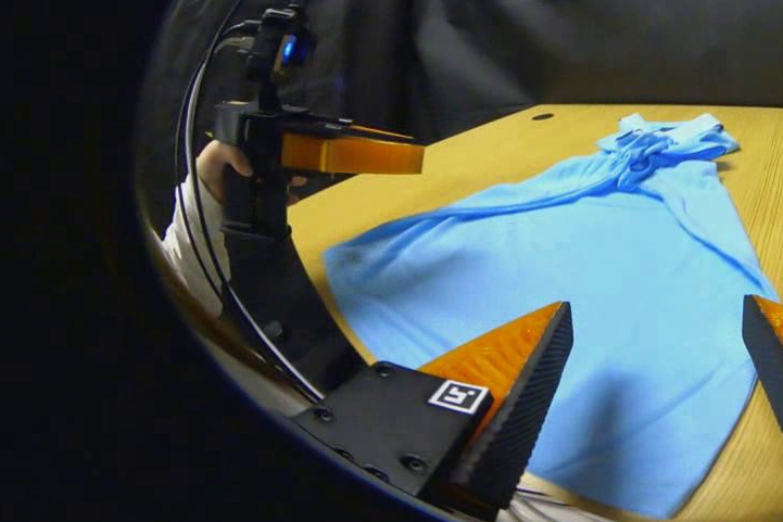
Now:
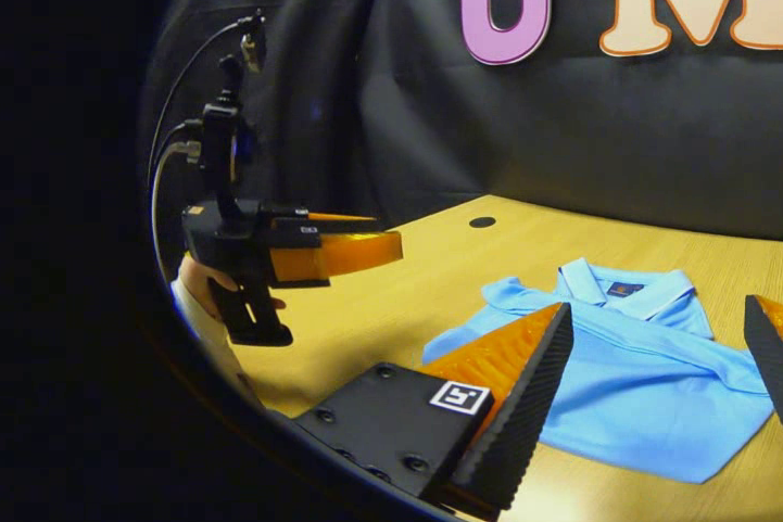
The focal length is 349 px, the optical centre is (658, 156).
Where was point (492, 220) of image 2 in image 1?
[550, 115]
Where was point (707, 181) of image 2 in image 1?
[724, 64]
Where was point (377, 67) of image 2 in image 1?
[430, 12]
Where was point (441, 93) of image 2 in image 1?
[499, 22]
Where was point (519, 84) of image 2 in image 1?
[570, 3]
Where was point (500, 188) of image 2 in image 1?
[553, 93]
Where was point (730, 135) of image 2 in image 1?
[738, 27]
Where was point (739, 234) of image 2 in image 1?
[753, 106]
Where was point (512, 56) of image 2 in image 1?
out of view
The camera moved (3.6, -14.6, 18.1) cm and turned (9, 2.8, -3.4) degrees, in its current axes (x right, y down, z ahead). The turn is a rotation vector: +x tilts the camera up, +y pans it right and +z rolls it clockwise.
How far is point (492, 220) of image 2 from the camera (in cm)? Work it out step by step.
In image 1: (550, 115)
Lens distortion: too large to triangulate
Depth: about 61.1 cm
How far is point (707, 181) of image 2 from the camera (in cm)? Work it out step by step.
In image 1: (724, 64)
Lens distortion: too large to triangulate
Depth: about 55.7 cm
